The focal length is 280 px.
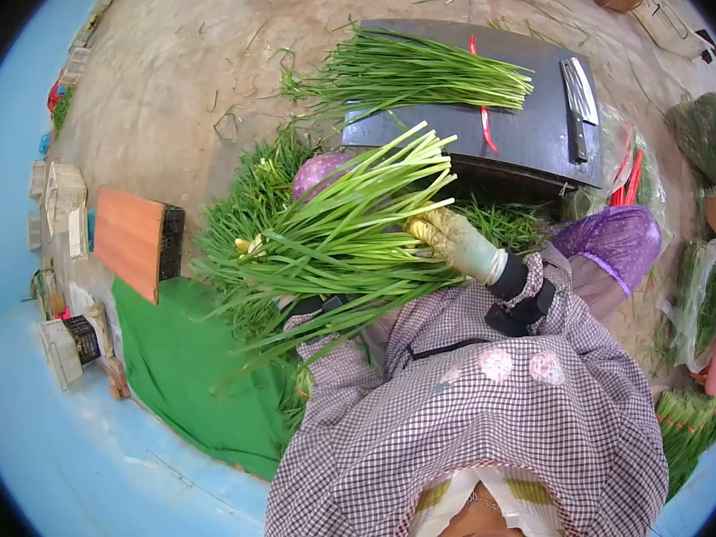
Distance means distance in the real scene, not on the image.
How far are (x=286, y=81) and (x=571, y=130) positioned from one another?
0.932 m

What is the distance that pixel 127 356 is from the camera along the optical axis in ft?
4.006

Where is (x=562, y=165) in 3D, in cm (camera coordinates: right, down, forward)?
(42.2, -21.7, 42.8)

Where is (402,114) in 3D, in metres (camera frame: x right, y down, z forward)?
(0.089, -0.318, 0.502)

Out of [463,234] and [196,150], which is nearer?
[463,234]

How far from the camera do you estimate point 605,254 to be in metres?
0.331

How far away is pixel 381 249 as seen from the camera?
0.367m

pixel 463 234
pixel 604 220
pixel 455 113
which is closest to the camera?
pixel 463 234

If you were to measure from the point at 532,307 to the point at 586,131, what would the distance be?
0.466m

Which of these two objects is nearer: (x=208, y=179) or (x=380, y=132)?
(x=380, y=132)

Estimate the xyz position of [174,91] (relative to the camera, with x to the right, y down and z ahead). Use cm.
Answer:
(-92.0, -87.7, 92.1)

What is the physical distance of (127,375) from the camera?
124.6 centimetres

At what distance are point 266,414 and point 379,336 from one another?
35.23 inches

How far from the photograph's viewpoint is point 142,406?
4.221 ft

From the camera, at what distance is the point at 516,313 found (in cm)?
32.2

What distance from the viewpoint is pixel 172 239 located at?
98.4 cm

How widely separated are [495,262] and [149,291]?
1019 mm

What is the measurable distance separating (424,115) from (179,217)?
1014 mm

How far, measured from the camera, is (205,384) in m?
1.093

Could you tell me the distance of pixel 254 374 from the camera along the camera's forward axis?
101.0cm

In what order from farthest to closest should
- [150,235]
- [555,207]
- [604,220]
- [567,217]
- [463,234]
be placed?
[150,235]
[555,207]
[567,217]
[604,220]
[463,234]

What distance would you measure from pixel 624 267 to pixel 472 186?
462 mm

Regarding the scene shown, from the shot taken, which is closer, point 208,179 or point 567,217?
point 567,217
